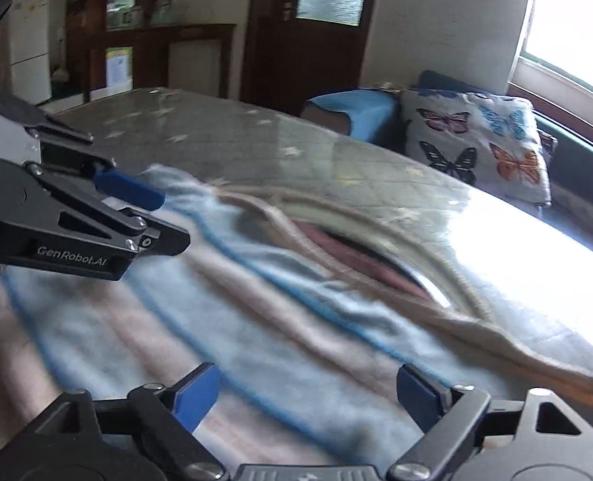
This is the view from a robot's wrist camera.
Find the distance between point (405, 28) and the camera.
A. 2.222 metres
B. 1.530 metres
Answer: B.
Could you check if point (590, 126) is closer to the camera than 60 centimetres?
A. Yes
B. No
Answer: B.
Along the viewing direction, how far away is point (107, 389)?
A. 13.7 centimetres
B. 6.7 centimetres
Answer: A.
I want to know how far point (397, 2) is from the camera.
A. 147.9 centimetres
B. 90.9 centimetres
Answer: A.
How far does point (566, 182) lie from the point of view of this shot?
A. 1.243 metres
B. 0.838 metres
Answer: A.
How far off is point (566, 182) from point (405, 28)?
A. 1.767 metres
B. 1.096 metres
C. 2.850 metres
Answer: B.
